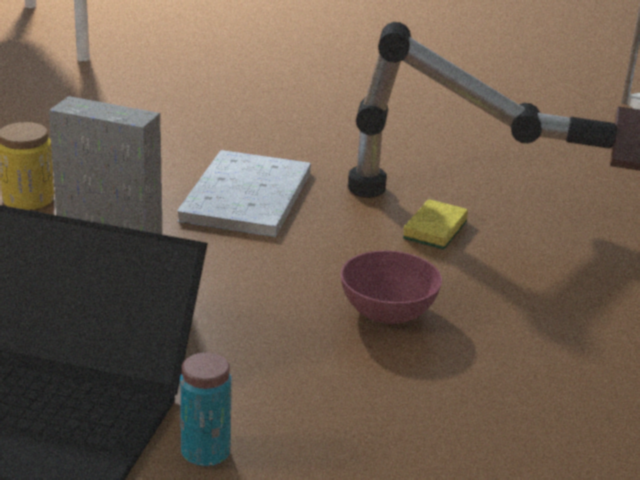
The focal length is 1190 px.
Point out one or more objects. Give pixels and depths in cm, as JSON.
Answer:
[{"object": "book", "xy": [245, 193], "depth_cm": 202.8}, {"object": "box", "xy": [107, 163], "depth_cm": 181.9}]

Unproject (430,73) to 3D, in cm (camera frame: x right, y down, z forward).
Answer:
(18.3, -27.5, 197.0)

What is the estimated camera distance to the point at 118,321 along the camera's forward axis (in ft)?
5.152

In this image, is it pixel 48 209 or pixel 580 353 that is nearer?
pixel 580 353

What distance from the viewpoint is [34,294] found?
159.7 centimetres

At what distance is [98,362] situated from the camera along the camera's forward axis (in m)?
1.569

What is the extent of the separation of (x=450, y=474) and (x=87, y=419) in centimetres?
45.5

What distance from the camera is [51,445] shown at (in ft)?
4.736

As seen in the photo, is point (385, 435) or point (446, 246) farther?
point (446, 246)

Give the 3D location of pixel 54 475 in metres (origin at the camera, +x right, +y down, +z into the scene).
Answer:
(-0.311, 0.276, 1.397)

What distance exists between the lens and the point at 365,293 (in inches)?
70.26

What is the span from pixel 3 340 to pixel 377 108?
0.749 metres

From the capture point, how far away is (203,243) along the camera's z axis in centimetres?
156.1

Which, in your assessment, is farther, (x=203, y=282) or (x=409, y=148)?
(x=409, y=148)

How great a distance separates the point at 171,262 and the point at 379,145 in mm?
601

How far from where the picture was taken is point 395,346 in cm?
168.5

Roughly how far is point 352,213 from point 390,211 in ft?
0.219

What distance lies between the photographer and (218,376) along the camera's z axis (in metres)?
1.381
